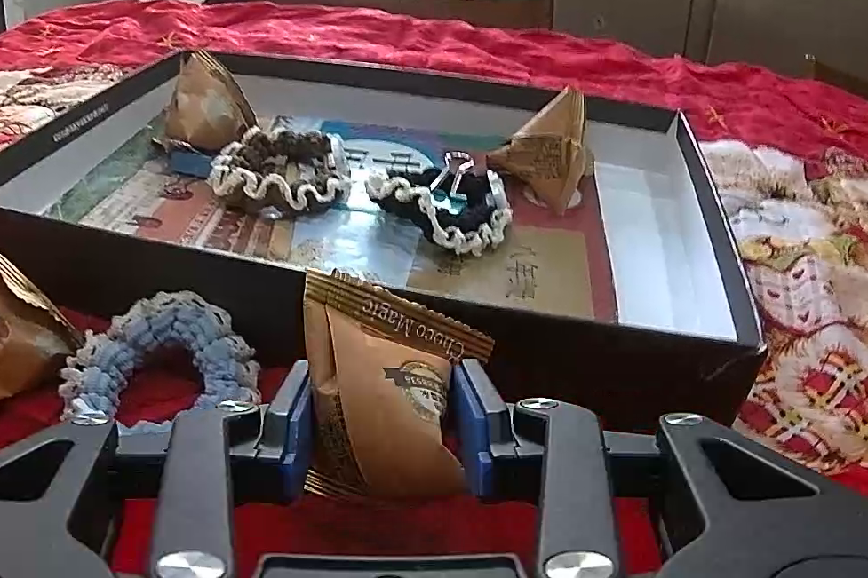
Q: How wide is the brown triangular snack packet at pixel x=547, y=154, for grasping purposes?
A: That'd be about 38 mm.
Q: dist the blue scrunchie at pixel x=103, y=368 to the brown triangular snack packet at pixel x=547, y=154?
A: 216 mm or so.
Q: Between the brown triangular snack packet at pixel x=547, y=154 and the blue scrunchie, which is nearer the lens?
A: The blue scrunchie is closer.
